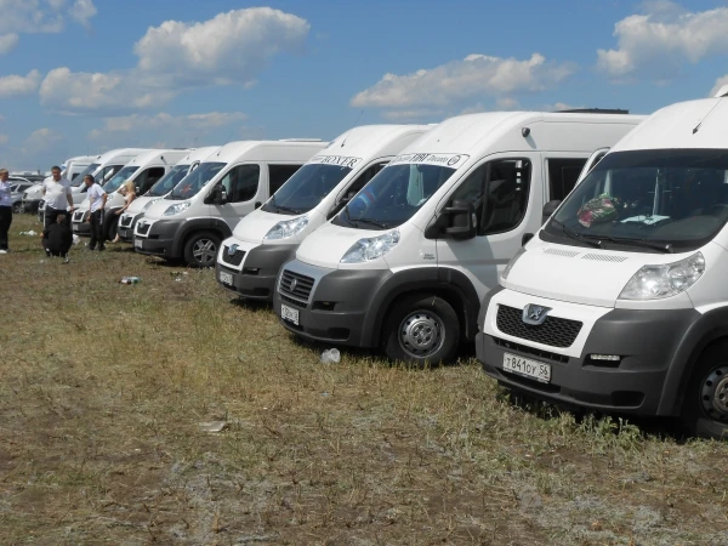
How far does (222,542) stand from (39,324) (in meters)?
7.60

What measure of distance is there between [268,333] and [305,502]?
18.9 ft

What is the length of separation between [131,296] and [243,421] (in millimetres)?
7553

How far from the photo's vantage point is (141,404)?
8.14m

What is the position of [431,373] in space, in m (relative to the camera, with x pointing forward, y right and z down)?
(9.27, 0.60, 0.89)

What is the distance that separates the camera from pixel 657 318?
6.62 meters

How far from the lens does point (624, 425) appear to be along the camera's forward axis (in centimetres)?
709

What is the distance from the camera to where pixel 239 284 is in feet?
41.4

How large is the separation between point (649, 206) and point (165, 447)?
376 cm

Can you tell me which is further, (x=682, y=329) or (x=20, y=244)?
(x=20, y=244)

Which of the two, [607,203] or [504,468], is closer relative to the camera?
[504,468]

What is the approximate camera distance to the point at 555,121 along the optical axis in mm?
10195

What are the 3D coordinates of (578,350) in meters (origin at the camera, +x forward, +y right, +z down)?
(6.80, 1.39, 0.50)

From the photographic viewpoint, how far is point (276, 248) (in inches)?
487

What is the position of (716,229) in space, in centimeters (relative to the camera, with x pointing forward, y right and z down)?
(686, 231, -28)

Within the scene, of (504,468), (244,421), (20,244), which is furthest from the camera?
(20,244)

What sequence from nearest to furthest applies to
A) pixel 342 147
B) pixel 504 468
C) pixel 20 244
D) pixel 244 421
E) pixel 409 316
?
pixel 504 468
pixel 244 421
pixel 409 316
pixel 342 147
pixel 20 244

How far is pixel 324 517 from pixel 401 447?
1484 mm

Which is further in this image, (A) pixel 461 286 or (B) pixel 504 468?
(A) pixel 461 286

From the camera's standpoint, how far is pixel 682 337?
6.61 m

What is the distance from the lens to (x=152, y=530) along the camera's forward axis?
17.5 feet

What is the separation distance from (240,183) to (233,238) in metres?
4.41

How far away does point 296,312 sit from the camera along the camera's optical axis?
32.1ft
